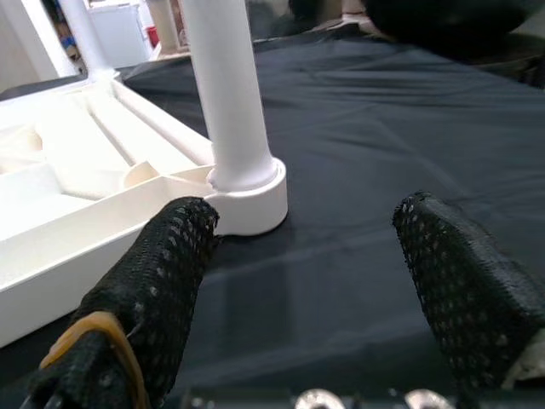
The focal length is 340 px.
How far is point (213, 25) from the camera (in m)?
0.170
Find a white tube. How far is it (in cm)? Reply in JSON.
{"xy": [216, 25], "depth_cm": 17.0}
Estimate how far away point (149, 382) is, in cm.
6.2
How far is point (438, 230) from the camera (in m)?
0.077
